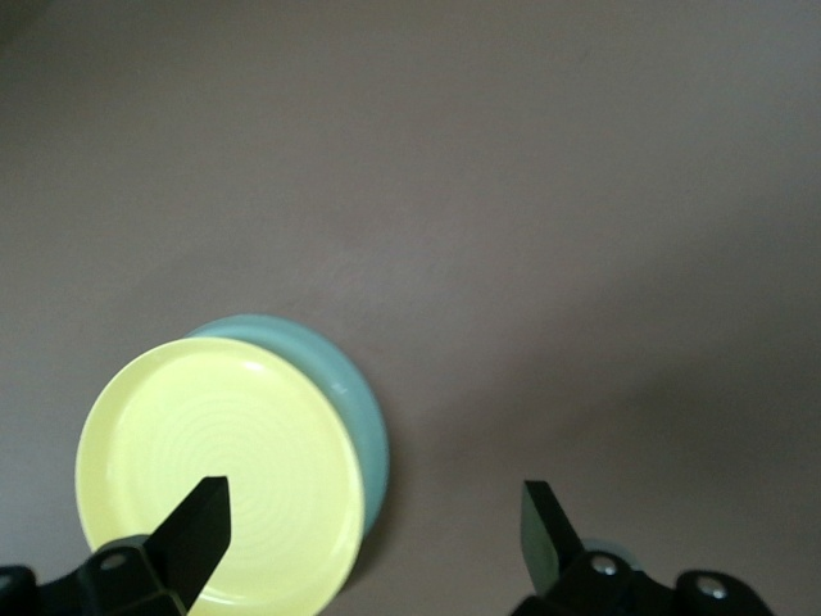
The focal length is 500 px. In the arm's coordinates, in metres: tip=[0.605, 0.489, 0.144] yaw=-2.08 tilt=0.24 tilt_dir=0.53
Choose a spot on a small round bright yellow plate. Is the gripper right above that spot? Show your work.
Small round bright yellow plate: pixel (203, 407)
Where the gripper would land: (443, 406)
Error right in the image ≈ -0.143 m
Error up in the image ≈ 0.002 m
Image right, in the arm's axes = (cos(yaw), sin(yaw)) = (cos(-2.08), sin(-2.08)) = (-0.487, -0.873)
Image up, in the arm's axes = (-sin(yaw), cos(yaw)) = (0.873, -0.487)
Move = error right × image right + error up × image up = -0.143 × (-0.487, -0.873) + 0.002 × (0.873, -0.487) = (0.071, 0.124) m
Target = tip + move = (0.605, 0.489) + (0.071, 0.124) = (0.676, 0.613) m
Length of the move = √(0.071² + 0.124²) = 0.143 m
Lined up (within 0.02 m)? 0.143 ≥ 0.02, so no
